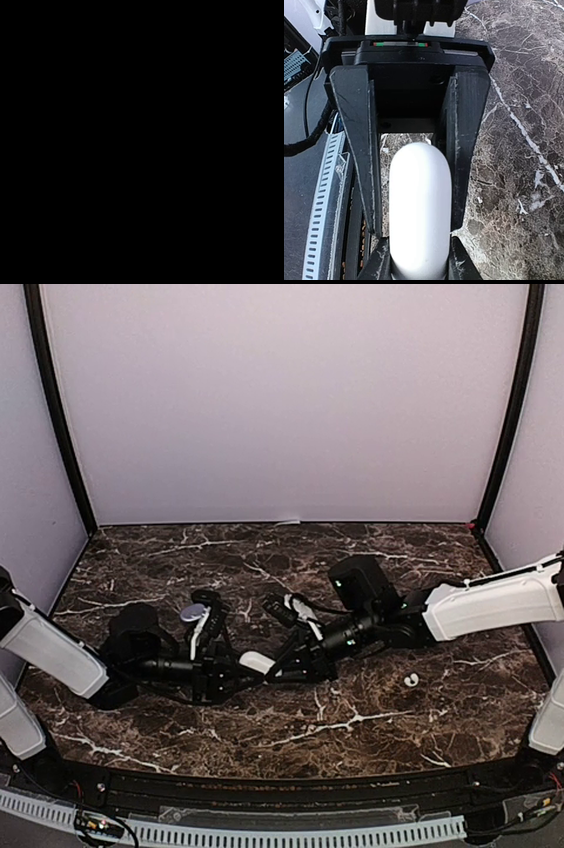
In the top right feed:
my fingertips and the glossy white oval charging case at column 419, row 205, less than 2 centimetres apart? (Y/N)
N
